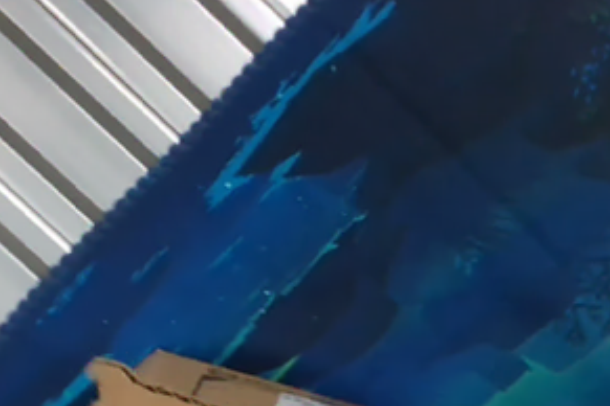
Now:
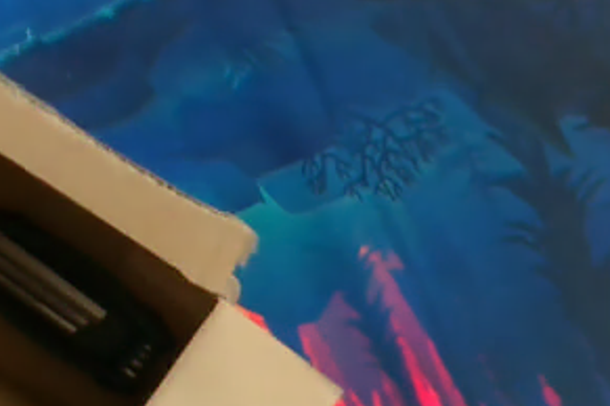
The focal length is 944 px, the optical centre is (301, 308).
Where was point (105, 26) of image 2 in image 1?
[333, 258]
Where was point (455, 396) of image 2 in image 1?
out of view
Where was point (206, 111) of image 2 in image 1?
[451, 305]
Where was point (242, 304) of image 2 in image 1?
out of view
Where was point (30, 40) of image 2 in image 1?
[271, 300]
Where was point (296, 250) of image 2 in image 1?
[576, 402]
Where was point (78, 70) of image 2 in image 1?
[322, 309]
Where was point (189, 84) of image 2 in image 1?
[427, 286]
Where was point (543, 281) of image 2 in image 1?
out of view
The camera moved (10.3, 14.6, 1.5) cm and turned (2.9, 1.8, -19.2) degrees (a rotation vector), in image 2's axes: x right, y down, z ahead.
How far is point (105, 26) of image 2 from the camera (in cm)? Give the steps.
In image 1: (333, 258)
Lens distortion: small
Without the rotation = (333, 258) rotated by (-2.9, -1.8, 19.2) degrees = (311, 313)
Disparity in y = 313 − 26 = 287 px
Pixels from centre = 313 − 308 = 5 px
Depth = (focal length × move down − pixels from centre × move ahead) ÷ disparity = (944 × 14.6 − 5 × 1.5) ÷ 287 = (13782.4 − 7.5) ÷ 287 = 13774.9 ÷ 287 = 48.0 cm
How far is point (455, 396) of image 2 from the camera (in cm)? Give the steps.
In image 1: out of view, so can't triangulate
Depth by eye ≈ 48.7 cm
